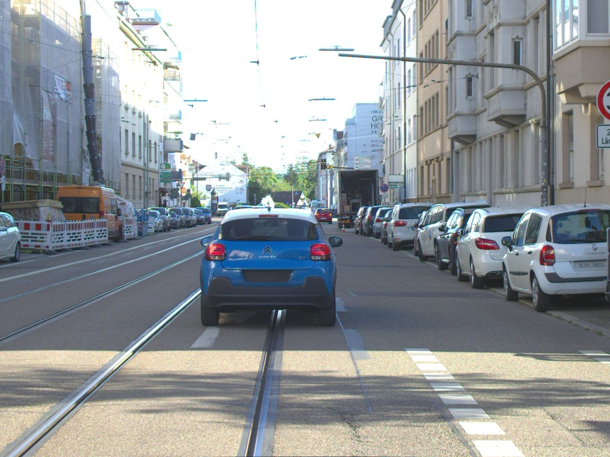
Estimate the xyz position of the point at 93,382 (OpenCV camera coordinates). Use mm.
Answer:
(-1791, 1294, 11074)

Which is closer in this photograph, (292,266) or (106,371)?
(106,371)

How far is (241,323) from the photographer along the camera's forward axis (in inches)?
645

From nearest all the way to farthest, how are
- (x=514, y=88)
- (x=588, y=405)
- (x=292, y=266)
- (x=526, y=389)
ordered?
(x=588, y=405) < (x=526, y=389) < (x=292, y=266) < (x=514, y=88)

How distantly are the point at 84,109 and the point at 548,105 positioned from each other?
28.2 meters

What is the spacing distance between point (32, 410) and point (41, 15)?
4596 cm

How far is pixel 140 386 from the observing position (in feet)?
35.4

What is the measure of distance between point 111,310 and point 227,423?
9567 mm

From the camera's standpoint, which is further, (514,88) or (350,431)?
(514,88)

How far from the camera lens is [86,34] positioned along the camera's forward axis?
2469 inches

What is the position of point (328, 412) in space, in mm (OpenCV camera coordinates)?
(171, 1337, 9563)

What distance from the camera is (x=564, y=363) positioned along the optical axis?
41.0ft

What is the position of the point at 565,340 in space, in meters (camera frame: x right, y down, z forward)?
(2.94, 1.25, 14.70)

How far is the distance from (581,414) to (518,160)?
124ft

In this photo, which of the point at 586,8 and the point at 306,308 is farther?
the point at 586,8

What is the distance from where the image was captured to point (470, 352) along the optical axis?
13343mm

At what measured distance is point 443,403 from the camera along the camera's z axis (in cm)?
984

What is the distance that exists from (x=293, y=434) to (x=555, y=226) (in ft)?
37.9

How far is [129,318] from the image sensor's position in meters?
16.9

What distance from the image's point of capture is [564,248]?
1924 cm

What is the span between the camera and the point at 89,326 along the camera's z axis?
51.9 ft

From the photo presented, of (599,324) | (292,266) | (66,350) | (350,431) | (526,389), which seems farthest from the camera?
(599,324)

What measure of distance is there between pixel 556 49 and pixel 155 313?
80.1 feet
